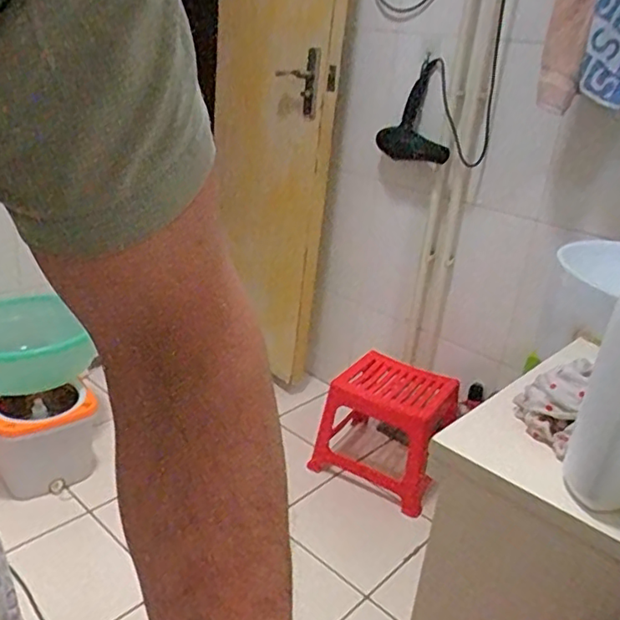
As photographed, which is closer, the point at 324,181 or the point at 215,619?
the point at 215,619

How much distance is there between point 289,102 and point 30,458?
1.166m

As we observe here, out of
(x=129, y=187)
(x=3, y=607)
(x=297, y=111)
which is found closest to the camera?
(x=129, y=187)

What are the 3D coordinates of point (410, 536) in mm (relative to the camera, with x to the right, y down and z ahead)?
(262, 589, 1589)

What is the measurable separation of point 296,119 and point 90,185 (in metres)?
1.529

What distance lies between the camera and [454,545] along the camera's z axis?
654 millimetres

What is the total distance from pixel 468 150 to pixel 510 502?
1122 mm

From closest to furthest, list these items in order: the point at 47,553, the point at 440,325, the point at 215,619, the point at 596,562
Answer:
the point at 215,619
the point at 596,562
the point at 47,553
the point at 440,325

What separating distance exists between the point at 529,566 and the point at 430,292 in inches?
52.81

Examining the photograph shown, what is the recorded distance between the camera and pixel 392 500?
1673 mm

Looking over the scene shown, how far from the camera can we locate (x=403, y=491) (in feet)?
5.615

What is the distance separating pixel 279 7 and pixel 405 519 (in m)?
1.389

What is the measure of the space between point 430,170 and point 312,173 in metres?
0.334

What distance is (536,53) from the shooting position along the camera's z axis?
3.901 feet

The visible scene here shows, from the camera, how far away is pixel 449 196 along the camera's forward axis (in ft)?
5.441

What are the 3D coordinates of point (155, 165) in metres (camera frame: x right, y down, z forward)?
(-0.062, -0.058, 0.247)

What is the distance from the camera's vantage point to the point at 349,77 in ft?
5.734

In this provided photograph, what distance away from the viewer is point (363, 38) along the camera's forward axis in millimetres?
1649

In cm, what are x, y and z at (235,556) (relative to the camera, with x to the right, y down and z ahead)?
(-3.4, 11.3, 28.1)

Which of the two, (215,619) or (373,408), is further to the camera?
(373,408)

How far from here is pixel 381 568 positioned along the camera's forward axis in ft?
5.053

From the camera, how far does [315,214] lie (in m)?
1.785

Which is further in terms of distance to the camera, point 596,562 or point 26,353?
point 26,353
